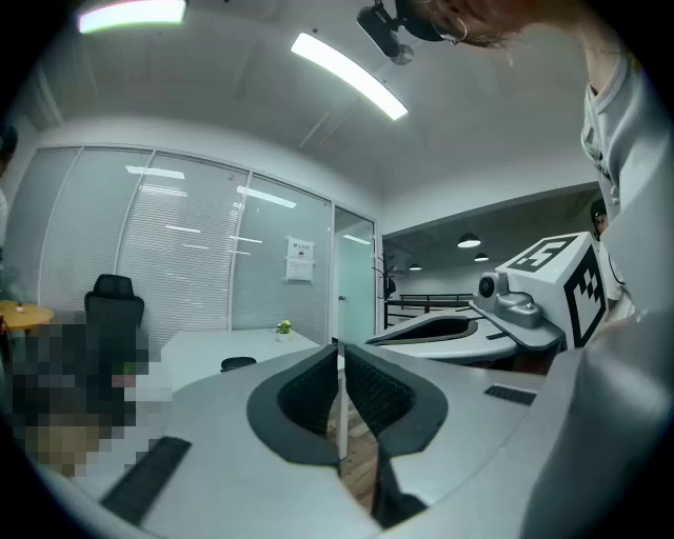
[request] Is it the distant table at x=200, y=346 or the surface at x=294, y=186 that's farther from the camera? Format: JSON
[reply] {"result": "surface at x=294, y=186"}
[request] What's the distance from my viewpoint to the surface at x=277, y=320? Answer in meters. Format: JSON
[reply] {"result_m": 1.49}
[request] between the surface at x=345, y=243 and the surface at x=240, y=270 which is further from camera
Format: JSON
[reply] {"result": "surface at x=345, y=243"}
